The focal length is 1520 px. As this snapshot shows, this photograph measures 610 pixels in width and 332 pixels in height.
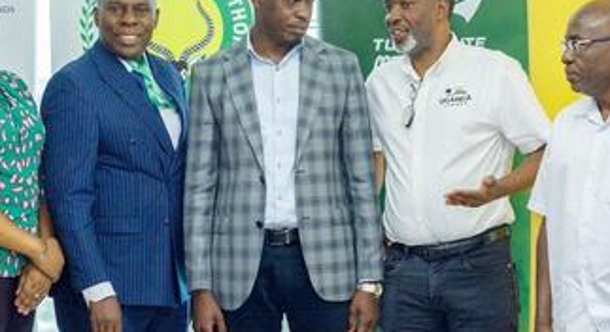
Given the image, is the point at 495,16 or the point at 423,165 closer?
the point at 423,165

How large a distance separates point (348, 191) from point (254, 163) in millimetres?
296

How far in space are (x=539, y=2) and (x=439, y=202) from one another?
4.65 feet

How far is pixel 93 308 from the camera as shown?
4318 millimetres

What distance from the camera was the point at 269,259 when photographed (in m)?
4.40

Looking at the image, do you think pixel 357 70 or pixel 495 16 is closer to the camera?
pixel 357 70

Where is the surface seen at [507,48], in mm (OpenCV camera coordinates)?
(752, -439, 5648)

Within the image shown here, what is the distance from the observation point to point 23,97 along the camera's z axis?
14.5 feet

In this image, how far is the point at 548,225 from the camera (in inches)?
162

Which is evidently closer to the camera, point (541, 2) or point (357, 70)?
point (357, 70)

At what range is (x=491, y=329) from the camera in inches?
175

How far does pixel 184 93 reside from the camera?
470cm

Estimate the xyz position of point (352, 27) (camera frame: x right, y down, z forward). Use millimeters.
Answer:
(179, -527, 5765)

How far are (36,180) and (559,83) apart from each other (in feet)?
6.87

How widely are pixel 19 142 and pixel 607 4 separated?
66.0 inches

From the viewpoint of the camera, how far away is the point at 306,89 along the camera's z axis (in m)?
4.39

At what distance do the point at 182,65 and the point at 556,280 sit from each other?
84.5 inches

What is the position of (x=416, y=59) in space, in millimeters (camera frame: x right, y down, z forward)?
(340, -326, 4640)

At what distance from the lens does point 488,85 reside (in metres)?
4.52

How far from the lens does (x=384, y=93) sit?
15.2 ft

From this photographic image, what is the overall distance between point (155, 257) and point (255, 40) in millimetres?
698
